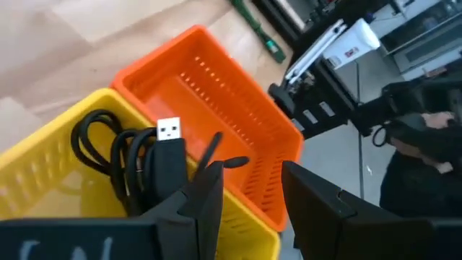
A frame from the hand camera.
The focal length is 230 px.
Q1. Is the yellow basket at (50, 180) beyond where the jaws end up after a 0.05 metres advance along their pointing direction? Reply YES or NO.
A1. NO

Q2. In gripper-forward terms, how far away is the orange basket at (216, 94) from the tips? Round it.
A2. That'd be 15 centimetres.

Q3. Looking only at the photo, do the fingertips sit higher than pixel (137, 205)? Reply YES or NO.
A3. YES.

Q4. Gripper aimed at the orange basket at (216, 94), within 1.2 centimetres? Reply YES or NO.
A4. NO

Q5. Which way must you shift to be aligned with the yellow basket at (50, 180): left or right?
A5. left

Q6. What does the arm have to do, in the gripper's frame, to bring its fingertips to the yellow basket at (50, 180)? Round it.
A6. It's 12 centimetres to the left, 2 centimetres down and 2 centimetres forward.

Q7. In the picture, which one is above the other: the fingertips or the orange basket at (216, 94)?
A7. The orange basket at (216, 94) appears above the fingertips in the picture.

